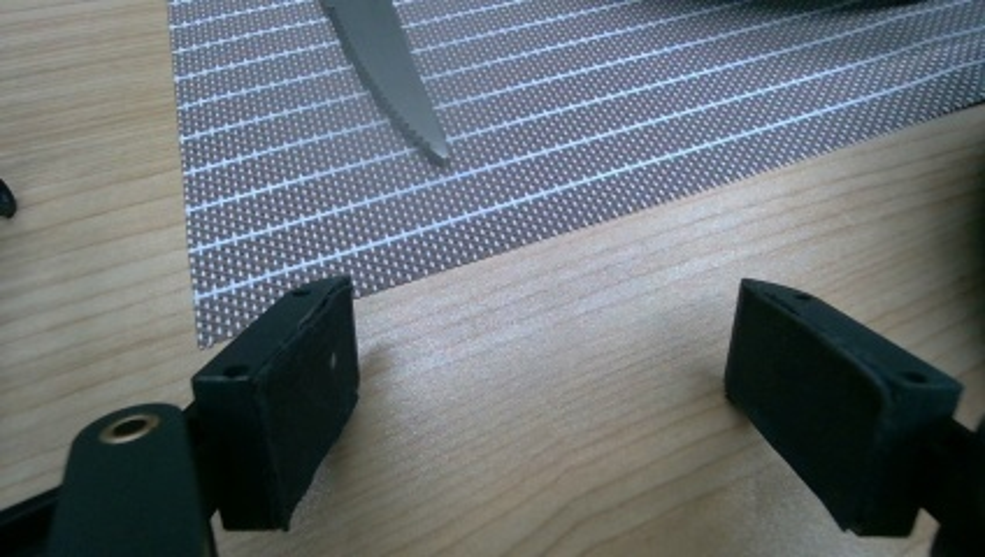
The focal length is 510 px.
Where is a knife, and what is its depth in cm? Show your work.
Pixel: (368, 26)
Edges: (367, 89), (413, 67)
Size in the image = sqrt((413 - 367)^2 + (89 - 67)^2) = 51 px
Actual size: about 1.5 cm
Distance from the camera = focal length * actual size / size in the image = 510 * 1.5 / 51 = 15.0 cm
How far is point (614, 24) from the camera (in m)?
0.157
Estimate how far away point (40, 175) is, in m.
0.128
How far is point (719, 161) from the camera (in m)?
0.130
